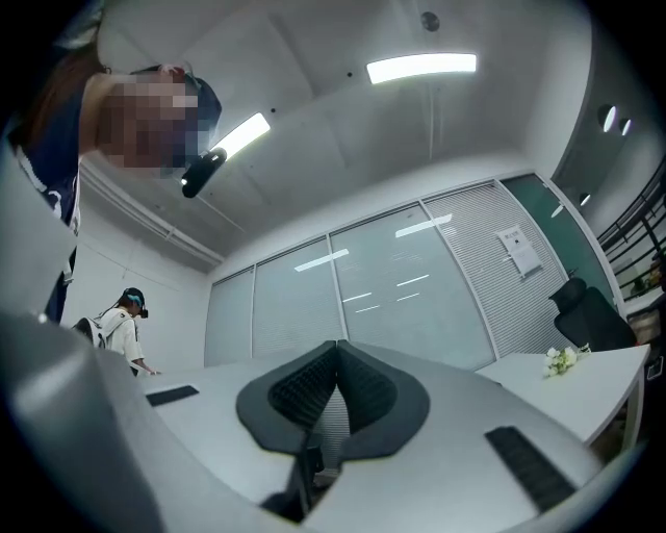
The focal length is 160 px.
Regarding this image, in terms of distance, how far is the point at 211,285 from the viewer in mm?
2221

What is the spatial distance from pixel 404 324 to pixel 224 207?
321.1 cm

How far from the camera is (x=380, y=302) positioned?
1259mm

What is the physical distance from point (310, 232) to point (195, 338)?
227.6 centimetres

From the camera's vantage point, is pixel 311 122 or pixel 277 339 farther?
pixel 311 122

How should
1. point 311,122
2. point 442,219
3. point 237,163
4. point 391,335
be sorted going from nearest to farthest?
point 391,335
point 442,219
point 311,122
point 237,163

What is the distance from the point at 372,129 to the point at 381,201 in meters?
1.21

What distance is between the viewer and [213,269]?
2.42 m

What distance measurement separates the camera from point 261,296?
1744mm

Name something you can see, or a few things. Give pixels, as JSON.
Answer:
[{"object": "black chair", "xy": [588, 312]}]

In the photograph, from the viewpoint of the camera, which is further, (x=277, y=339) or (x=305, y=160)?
(x=305, y=160)

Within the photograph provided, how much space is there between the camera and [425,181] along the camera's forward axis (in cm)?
159.5

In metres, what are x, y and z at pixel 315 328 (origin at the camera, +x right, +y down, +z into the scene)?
(-0.175, 0.574, 1.367)

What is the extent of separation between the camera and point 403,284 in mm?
1245

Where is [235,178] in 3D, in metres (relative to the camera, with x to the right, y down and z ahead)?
(-1.578, -1.380, 2.073)

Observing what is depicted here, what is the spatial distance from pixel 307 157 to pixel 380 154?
3.685ft

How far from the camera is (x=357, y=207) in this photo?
70.10 inches

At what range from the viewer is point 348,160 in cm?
215.6
